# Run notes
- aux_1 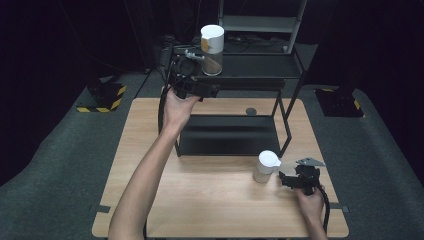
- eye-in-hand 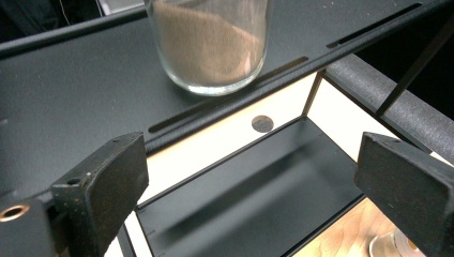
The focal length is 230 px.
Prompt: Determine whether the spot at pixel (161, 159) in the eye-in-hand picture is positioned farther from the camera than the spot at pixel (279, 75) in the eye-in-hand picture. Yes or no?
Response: Yes.

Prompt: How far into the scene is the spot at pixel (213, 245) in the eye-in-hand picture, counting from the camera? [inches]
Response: Around 13.8 in.

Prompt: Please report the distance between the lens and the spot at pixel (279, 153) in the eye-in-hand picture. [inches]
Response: Around 17.4 in.

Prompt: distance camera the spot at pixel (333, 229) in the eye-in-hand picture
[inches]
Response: Around 14.5 in.

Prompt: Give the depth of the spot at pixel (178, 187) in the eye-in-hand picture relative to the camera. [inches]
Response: Around 15.9 in.

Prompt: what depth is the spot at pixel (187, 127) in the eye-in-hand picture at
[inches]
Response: Around 5.1 in.

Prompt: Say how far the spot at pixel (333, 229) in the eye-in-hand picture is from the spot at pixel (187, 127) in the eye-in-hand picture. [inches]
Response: Around 13.7 in.

